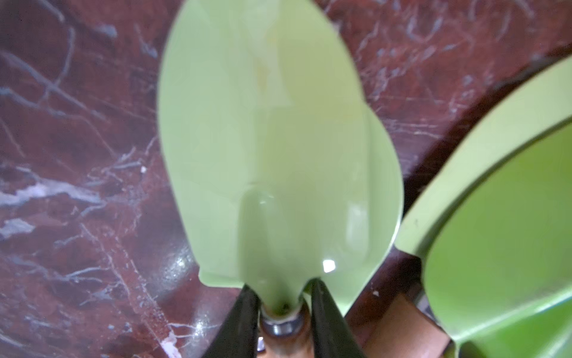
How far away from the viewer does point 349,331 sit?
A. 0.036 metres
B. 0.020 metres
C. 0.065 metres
C
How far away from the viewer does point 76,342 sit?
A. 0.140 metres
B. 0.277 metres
A
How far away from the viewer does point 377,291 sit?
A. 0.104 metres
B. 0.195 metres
A
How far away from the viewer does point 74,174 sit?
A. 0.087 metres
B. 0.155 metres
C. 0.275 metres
A
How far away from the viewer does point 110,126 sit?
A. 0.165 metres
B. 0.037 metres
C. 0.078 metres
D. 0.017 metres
C
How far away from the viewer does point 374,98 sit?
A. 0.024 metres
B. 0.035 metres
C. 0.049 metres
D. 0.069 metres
D
